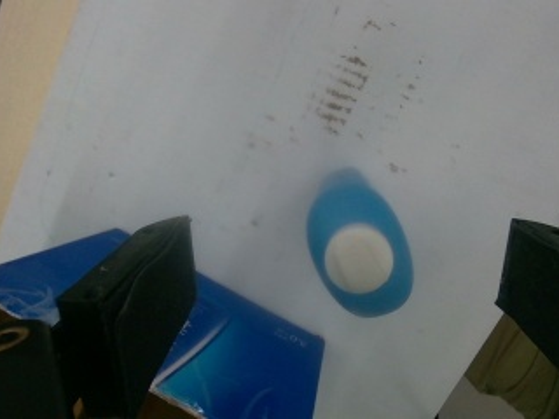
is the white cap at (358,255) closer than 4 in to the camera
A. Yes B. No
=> B
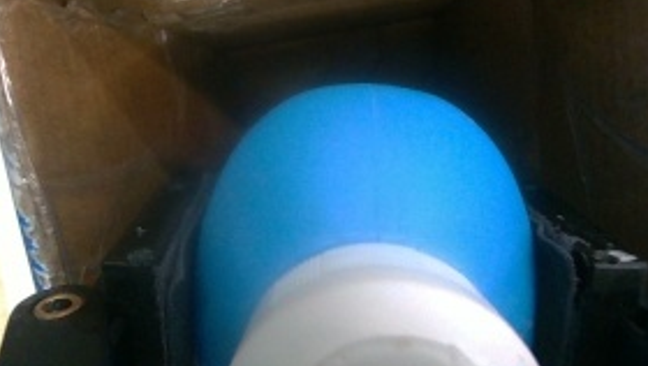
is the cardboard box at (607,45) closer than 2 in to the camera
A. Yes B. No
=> B
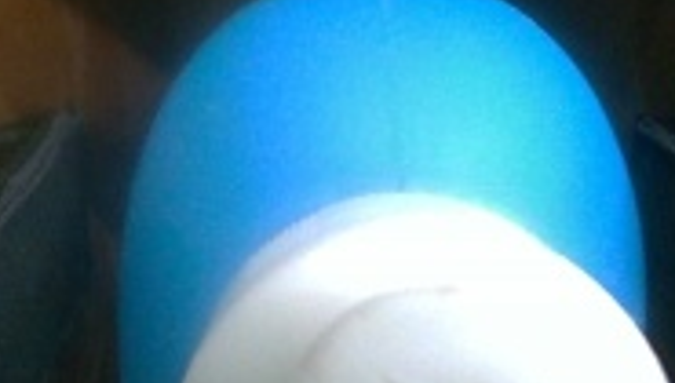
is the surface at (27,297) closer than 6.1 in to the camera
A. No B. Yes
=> B
